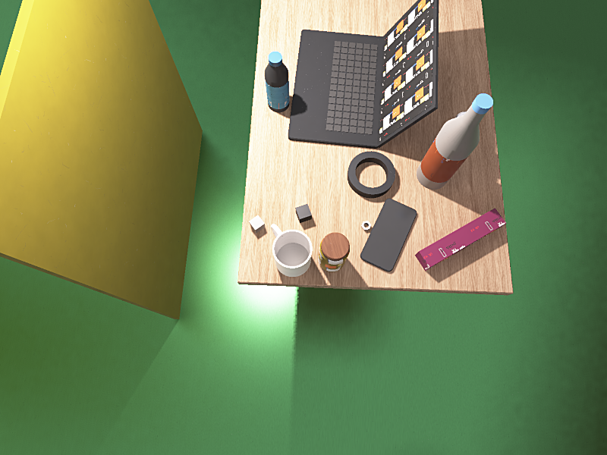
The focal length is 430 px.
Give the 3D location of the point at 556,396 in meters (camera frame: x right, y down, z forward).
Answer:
(0.988, 0.659, 1.684)

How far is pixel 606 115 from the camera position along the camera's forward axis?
2068 millimetres

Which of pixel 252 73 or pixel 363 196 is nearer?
pixel 363 196

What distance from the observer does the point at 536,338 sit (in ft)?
5.740

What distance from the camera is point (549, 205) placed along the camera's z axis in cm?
192.6

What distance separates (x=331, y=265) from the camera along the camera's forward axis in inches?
34.89

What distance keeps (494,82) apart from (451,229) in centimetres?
147.1

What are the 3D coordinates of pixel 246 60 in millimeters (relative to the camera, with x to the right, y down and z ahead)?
(-281, -831, 2142)

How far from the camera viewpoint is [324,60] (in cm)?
110.3

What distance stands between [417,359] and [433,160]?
106.7cm

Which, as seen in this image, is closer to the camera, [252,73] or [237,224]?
[237,224]

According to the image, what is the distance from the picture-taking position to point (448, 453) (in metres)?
1.619

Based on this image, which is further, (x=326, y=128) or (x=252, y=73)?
(x=252, y=73)

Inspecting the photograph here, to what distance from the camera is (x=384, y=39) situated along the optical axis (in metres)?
1.120

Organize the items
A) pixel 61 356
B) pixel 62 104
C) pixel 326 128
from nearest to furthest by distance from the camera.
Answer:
1. pixel 62 104
2. pixel 326 128
3. pixel 61 356

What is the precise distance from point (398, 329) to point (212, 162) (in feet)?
3.589

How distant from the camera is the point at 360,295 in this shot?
179.5cm

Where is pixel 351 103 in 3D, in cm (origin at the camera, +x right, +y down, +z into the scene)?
(11.9, -30.7, 106.6)

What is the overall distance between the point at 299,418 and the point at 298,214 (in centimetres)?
102.8

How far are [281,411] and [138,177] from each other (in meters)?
1.020

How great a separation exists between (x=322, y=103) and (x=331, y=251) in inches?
16.35

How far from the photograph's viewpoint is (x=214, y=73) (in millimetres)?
2117

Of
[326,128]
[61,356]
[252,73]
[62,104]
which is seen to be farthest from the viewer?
[252,73]
